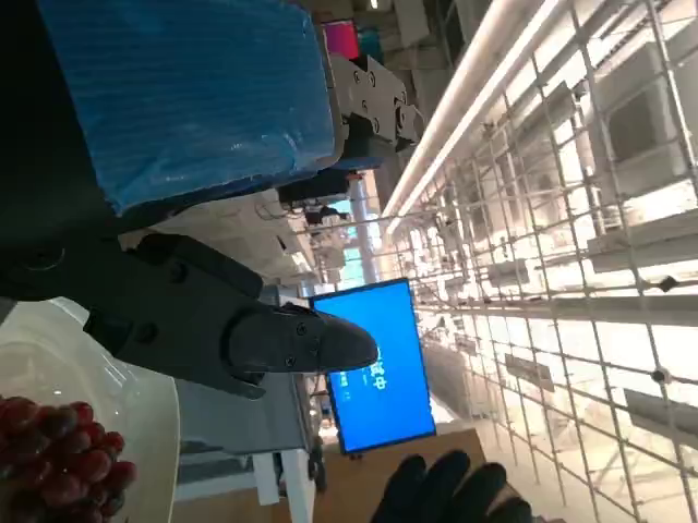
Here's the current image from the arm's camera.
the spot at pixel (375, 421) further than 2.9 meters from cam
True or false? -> false
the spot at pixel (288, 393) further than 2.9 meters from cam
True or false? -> false
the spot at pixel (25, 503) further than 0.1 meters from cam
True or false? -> true
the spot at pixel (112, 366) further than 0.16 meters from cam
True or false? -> true
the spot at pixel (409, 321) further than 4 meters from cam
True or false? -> false
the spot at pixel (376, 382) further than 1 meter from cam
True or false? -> true
